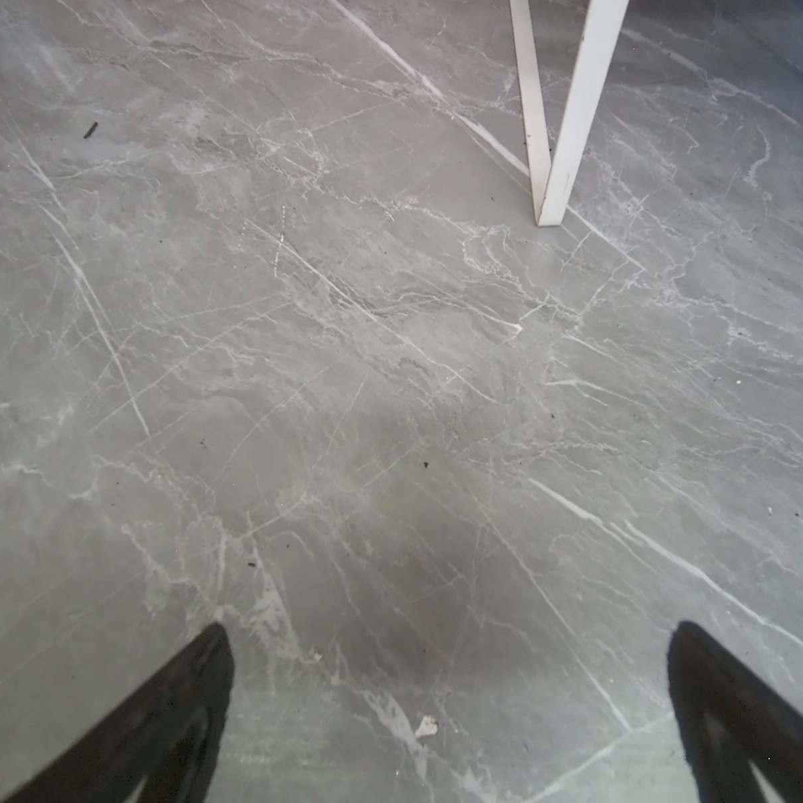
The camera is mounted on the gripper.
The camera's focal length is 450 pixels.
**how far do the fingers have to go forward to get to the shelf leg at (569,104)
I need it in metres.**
0.133 metres

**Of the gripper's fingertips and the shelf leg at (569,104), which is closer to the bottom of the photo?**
The gripper's fingertips

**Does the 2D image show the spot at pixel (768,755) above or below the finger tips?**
Below

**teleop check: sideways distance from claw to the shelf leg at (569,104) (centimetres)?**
Right 4.6 centimetres

